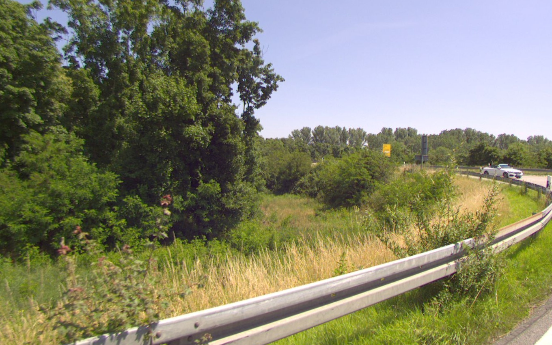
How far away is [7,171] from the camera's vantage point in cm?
2462

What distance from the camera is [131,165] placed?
23562 mm

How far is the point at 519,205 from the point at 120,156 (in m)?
23.3

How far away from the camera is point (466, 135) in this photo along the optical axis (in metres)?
4.71

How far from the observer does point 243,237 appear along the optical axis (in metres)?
25.0

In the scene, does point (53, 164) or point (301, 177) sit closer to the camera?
point (53, 164)

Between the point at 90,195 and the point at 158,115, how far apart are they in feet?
17.6

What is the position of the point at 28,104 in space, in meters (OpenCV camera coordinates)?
(-15.52, -4.08, 25.18)

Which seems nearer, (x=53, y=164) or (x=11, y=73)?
(x=53, y=164)

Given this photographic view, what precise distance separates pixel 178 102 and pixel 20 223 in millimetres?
10798

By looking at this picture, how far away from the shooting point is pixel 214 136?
25.9m

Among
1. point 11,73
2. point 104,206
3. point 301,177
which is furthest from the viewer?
point 301,177

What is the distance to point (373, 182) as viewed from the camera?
43.6 metres

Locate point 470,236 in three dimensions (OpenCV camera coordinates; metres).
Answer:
(4.54, 1.44, 9.43)

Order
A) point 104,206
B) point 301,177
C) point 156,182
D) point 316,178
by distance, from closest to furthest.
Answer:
point 104,206 → point 156,182 → point 316,178 → point 301,177

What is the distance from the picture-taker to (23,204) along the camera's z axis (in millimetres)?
19777

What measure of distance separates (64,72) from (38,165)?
816cm

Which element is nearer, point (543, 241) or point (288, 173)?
point (543, 241)

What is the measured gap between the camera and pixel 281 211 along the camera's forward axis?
147ft

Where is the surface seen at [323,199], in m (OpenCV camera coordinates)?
(6.53, 3.60, 54.95)

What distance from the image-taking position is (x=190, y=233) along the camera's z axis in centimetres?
2600

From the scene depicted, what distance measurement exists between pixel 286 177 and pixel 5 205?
45.8m

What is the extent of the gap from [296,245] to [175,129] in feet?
33.8
